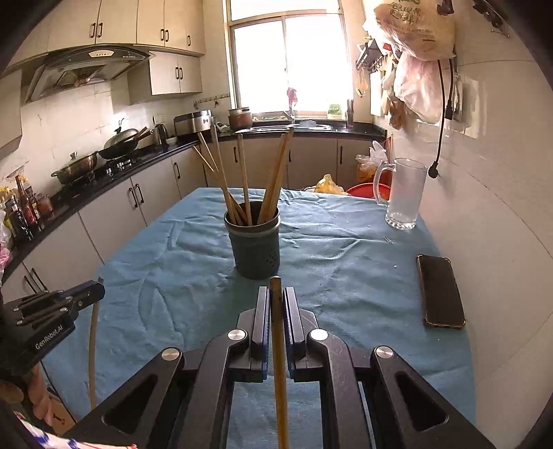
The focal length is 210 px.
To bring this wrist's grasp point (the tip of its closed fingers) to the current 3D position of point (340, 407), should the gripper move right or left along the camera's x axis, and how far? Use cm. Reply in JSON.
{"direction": "right", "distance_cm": 1.8}

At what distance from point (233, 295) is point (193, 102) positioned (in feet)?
7.65

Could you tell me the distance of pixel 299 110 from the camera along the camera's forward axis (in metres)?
1.77

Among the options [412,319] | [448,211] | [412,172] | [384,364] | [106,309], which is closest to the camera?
[384,364]

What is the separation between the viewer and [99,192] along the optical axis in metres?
0.79

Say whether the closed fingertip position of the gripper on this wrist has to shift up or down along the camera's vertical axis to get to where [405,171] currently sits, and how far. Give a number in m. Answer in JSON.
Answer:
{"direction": "up", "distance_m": 0.178}

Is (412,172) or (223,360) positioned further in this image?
(412,172)

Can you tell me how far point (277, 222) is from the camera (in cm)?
30.0

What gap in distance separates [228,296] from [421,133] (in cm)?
87.4

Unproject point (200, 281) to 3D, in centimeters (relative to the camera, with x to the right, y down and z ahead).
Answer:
(-12.1, 7.1, 33.8)

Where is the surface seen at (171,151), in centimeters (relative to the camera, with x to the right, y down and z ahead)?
(-70.7, -60.8, 127.6)

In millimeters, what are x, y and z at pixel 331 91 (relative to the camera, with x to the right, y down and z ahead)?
(546, -1370, 1570)

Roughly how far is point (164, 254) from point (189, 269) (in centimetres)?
8.7

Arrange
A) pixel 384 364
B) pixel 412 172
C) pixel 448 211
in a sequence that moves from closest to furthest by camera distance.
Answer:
1. pixel 384 364
2. pixel 412 172
3. pixel 448 211

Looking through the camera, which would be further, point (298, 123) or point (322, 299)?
point (298, 123)

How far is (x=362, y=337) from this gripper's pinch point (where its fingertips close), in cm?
18.1

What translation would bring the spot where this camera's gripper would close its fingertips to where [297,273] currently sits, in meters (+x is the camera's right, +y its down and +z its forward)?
(0.039, 0.020, 0.214)

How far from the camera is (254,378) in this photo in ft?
0.21

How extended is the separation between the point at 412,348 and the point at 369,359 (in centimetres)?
22.5

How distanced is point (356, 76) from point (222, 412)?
206.8cm

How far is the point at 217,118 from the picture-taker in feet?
6.25

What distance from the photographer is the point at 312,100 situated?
1.68 meters

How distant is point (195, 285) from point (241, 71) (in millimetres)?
2235

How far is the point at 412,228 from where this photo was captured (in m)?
0.42

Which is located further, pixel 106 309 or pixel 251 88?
pixel 251 88

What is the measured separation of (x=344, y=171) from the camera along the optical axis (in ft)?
4.57

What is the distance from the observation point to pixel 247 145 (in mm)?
1482
